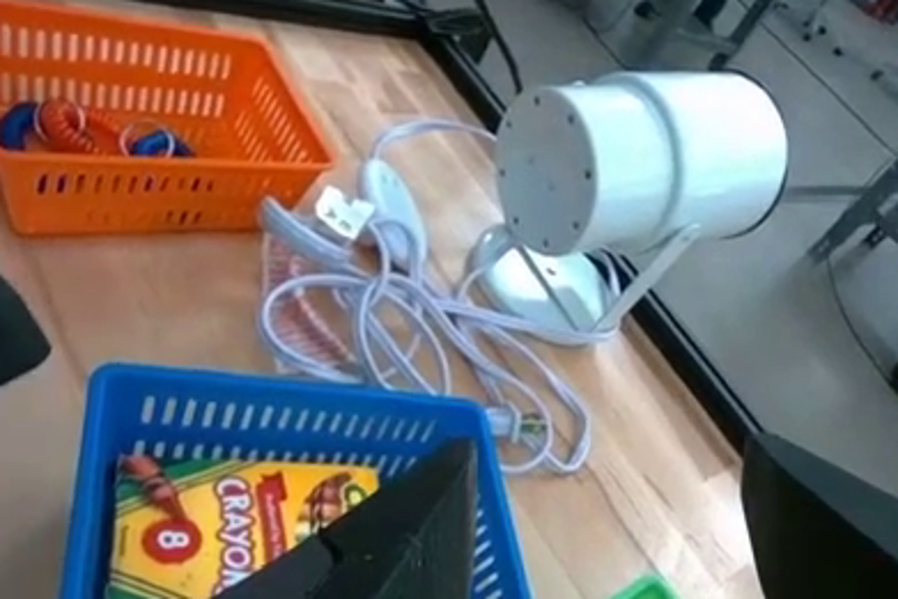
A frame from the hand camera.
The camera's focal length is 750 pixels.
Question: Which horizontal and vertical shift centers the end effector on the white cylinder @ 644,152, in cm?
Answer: right by 3.3 centimeters, up by 1.6 centimeters

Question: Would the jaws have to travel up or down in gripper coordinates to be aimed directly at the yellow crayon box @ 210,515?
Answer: down

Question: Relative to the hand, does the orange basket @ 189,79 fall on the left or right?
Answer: left

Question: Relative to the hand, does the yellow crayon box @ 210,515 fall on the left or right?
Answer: left

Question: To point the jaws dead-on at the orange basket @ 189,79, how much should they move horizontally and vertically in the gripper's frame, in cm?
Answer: left by 21.9 centimeters, up by 5.3 centimeters

